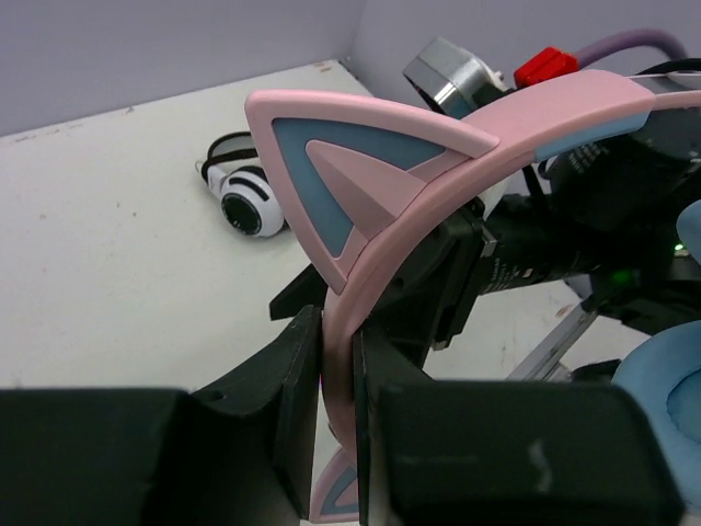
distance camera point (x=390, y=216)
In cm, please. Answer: ~10.1 centimetres
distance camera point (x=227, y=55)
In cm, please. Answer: ~74.3 centimetres
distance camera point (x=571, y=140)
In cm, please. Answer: ~8.9 centimetres
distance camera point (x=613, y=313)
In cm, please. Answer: ~26.6 centimetres
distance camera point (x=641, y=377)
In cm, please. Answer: ~18.3 centimetres
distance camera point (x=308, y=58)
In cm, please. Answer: ~87.6 centimetres
